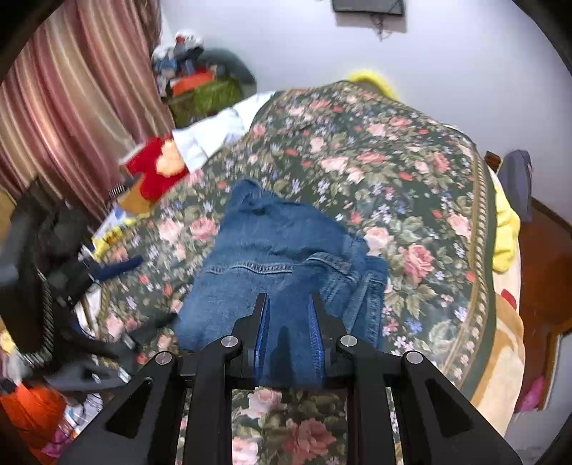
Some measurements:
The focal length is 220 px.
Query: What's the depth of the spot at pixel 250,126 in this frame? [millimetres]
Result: The camera is separated from the spot at pixel 250,126 by 640 mm.
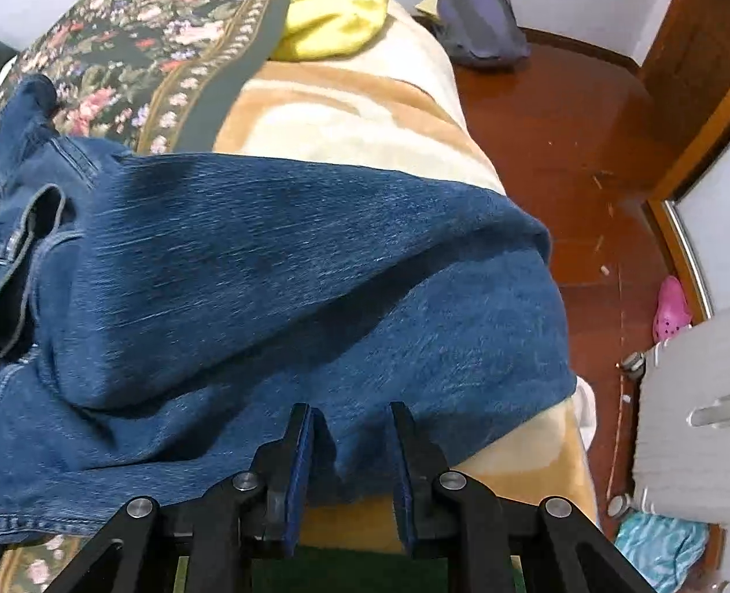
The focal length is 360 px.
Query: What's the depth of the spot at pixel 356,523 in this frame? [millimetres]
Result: The camera is separated from the spot at pixel 356,523 by 119 mm.
